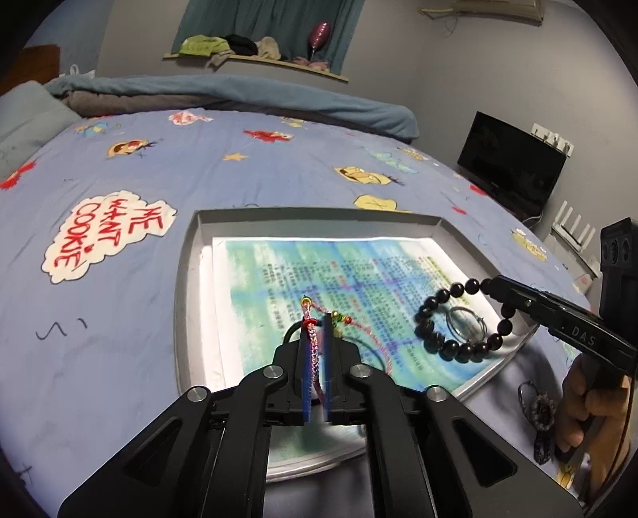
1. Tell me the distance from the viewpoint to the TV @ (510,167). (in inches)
42.0 inches.
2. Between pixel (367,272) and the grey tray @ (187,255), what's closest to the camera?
The grey tray @ (187,255).
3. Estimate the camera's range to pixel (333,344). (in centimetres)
9.7 centimetres.
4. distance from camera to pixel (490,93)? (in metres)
1.182 metres.
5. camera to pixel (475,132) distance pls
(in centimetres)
124.4 centimetres.
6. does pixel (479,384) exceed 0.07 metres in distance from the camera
Yes.
